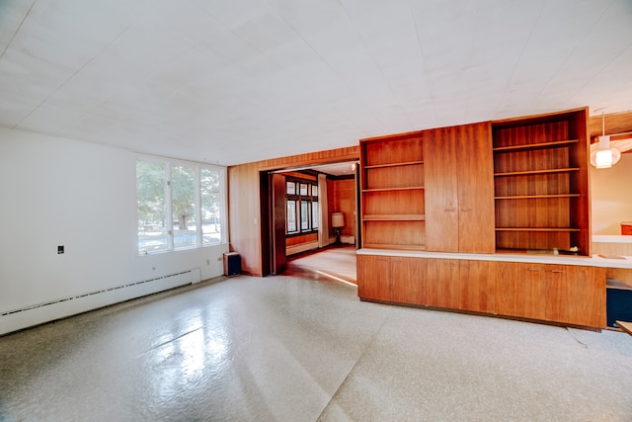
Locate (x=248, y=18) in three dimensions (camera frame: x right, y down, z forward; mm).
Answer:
(-394, -1122, 1457)

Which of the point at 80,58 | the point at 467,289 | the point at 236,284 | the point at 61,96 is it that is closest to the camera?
the point at 80,58

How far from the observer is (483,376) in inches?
86.7

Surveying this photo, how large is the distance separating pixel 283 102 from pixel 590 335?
4.27 metres

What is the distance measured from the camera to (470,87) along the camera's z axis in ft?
7.95

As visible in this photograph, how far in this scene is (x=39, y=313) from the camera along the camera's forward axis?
3420mm

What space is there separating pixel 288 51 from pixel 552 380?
3401 mm

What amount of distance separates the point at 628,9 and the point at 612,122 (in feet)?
10.5

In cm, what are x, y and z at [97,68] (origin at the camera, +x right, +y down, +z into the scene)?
(-168, -109, 192)

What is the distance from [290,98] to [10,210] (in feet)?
12.9

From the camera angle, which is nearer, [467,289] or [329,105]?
[329,105]

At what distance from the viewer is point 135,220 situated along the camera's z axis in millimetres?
4480

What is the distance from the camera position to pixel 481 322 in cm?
321

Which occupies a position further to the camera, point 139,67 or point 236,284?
point 236,284

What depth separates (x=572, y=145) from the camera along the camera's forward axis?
10.7 feet

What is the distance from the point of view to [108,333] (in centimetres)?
315

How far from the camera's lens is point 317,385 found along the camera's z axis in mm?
2119

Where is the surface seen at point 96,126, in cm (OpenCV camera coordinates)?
(-285, -109, 324)

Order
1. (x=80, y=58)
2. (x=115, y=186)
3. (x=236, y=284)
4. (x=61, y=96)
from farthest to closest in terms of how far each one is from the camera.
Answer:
(x=236, y=284)
(x=115, y=186)
(x=61, y=96)
(x=80, y=58)

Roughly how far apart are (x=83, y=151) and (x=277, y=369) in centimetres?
431

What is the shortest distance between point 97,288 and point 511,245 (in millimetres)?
6366

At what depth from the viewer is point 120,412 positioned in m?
1.89
